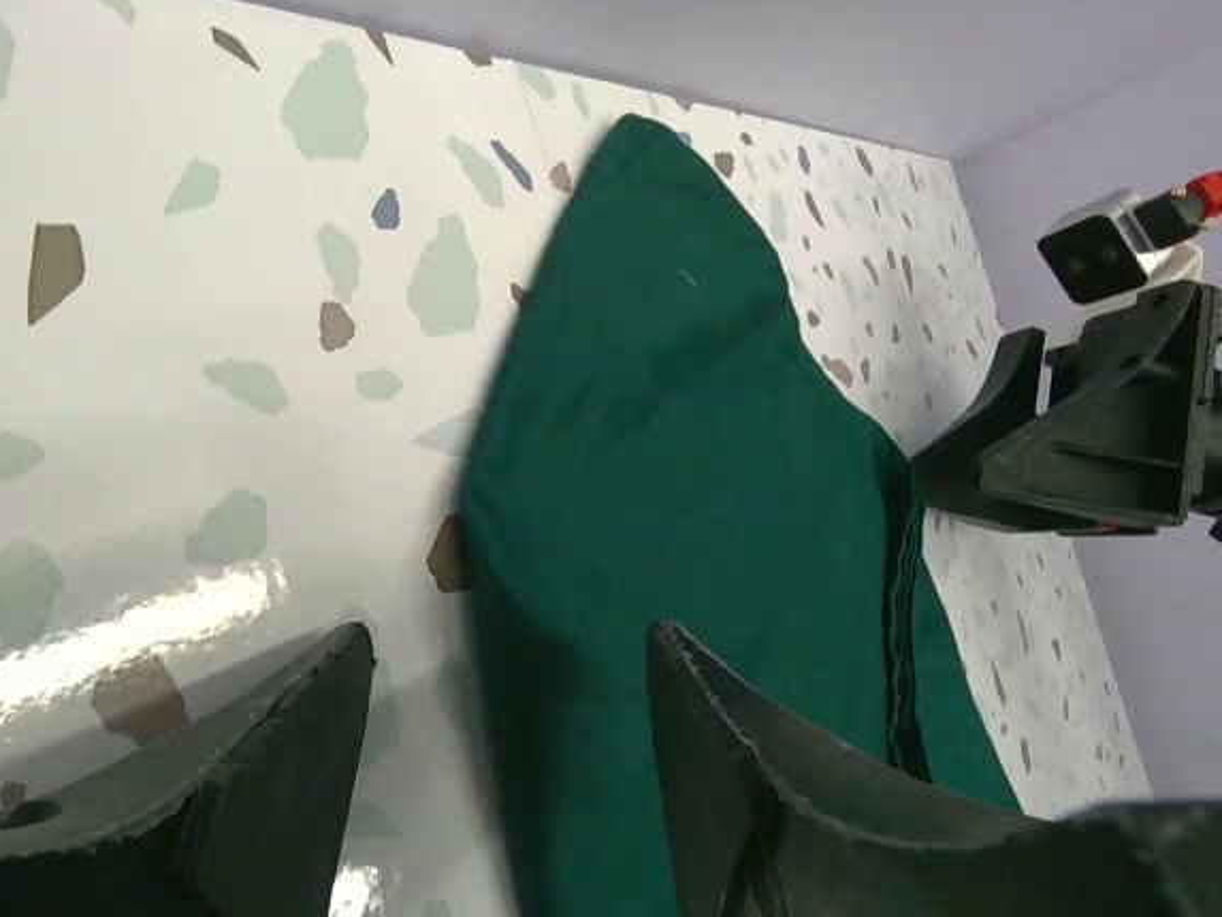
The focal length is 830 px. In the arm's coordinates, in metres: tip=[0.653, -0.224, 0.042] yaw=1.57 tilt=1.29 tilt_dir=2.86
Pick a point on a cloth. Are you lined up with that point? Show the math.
Cloth: pixel (670, 468)
Spot straight below the gripper: (426, 649)
Offset right in the image ≈ 0.079 m
Offset up in the image ≈ 0.060 m
Image right, in the arm's axes = (cos(yaw), sin(yaw)) = (cos(1.57), sin(1.57)) = (0.001, 1.000)
Image up, in the arm's axes = (-sin(yaw), cos(yaw)) = (-1.000, 0.001)
Move = offset right * image right + offset up * image up = 0.079 * (0.001, 1.000) + 0.060 * (-1.000, 0.001) = (-0.060, 0.079) m
Goal = tip + move = (0.653, -0.224) + (-0.060, 0.079) = (0.593, -0.145) m
Length of the move = sqrt((-0.060)^2 + 0.079^2) = 0.099 m
Lined up (within 0.02 m)? 0.099 >= 0.02, so no
